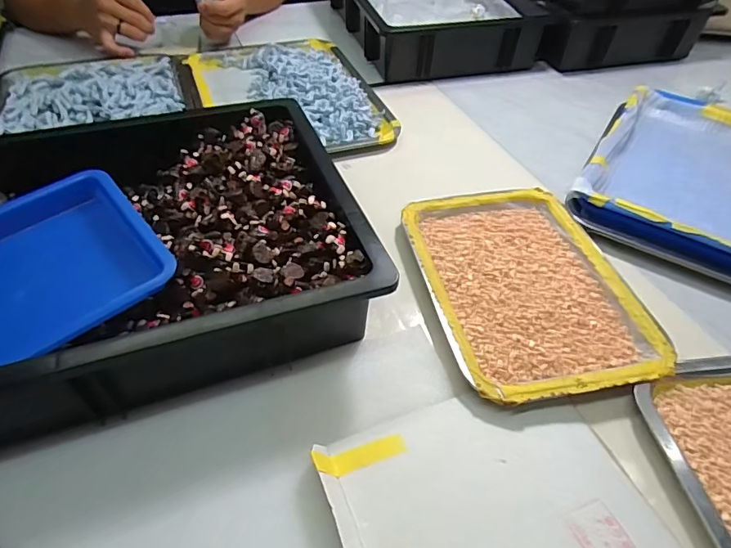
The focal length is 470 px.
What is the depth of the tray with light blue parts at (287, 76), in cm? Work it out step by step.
Endpoints: (186, 58), (400, 134)
Real size ≈ 35.3 cm
Apparent size = √((400 - 186)² + (134 - 58)²) = 227 px
Distance from the camera = focal length · real size / apparent size = 470 · 35.3 / 227 = 73.1 cm
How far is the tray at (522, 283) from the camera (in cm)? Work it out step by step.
Endpoints: (498, 191), (578, 394)
Real size ≈ 21.8 cm
Apparent size = √((578 - 498)² + (394 - 191)²) = 218 px
Distance from the camera = focal length · real size / apparent size = 470 · 21.8 / 218 = 47.0 cm
